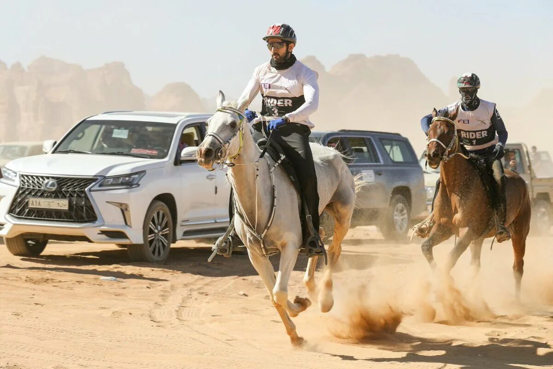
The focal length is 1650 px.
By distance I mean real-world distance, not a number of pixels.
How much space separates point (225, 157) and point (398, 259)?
16467mm

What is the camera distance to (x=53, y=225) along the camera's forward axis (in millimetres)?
23031

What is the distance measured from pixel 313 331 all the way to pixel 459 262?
1141cm

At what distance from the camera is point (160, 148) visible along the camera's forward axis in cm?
2577

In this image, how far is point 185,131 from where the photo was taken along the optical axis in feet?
88.7

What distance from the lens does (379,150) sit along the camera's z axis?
112ft

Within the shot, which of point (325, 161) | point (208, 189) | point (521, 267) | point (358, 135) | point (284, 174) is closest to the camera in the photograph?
point (284, 174)

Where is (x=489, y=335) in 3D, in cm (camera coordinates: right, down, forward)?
(213, 152, 1658)

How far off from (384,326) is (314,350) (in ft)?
7.62

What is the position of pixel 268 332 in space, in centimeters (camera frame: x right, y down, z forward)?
(-8, 147, 1645)

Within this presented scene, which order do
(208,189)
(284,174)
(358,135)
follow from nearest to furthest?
1. (284,174)
2. (208,189)
3. (358,135)

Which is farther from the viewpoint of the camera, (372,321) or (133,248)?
(133,248)

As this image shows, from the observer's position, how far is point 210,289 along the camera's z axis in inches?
848

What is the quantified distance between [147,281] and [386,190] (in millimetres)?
12720

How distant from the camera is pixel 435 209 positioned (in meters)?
20.5

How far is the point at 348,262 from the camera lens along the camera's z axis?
2862 cm

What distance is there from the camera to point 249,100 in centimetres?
1462

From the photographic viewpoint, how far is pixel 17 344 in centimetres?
1380

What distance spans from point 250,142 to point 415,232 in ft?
24.4

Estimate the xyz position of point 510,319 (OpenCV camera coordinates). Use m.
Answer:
(2.66, 1.53, 18.73)

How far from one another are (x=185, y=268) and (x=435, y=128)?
6.61 metres

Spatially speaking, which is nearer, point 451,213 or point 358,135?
point 451,213

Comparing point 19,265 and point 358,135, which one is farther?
point 358,135
